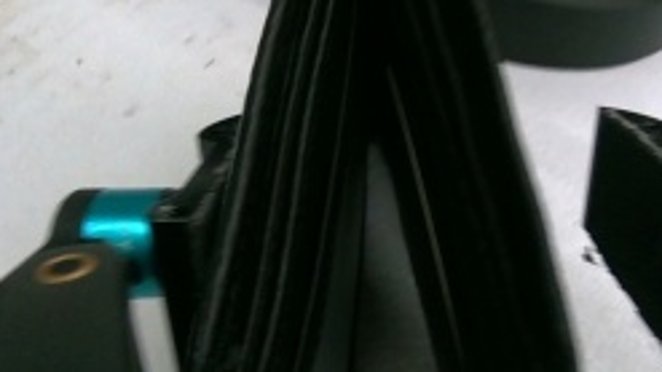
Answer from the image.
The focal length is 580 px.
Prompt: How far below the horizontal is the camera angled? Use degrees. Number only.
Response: 55

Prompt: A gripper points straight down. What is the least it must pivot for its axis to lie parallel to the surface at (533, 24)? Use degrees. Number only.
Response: 4

